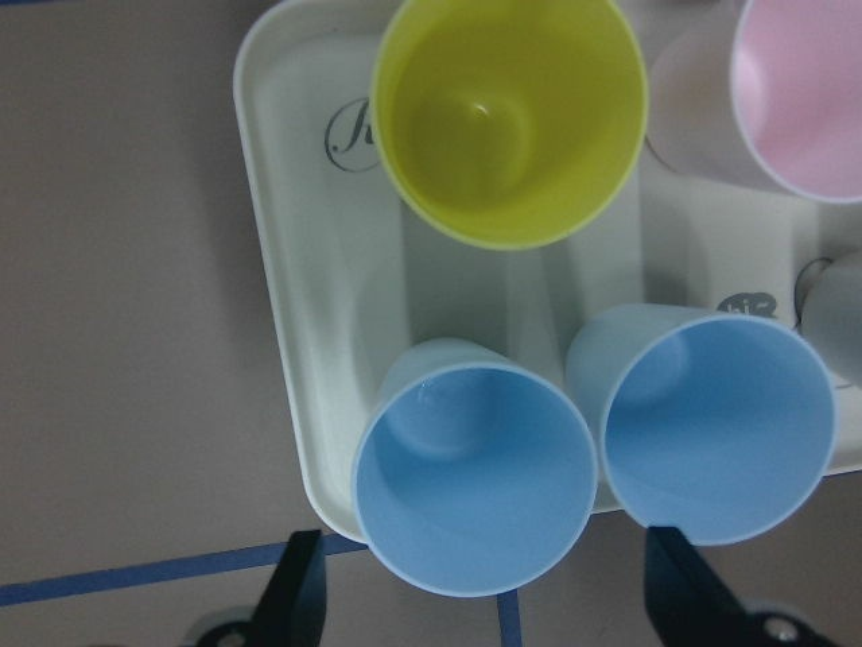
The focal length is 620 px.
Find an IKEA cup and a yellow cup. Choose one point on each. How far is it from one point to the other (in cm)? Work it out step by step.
IKEA cup: pixel (474, 483), depth ≈ 25.1 cm
Yellow cup: pixel (509, 115), depth ≈ 24.6 cm
Offset across the image ≈ 14.7 cm
Depth offset = 25.1 - 24.6 = 0.5 cm
Distance = √(offset across the image² + depth offset²) = √(14.7² + 0.5²) = 14.7 cm
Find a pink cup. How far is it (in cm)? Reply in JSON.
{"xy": [800, 96], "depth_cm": 24.0}
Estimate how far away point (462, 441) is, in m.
0.274
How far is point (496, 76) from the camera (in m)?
0.235
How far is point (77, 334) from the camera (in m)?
0.263
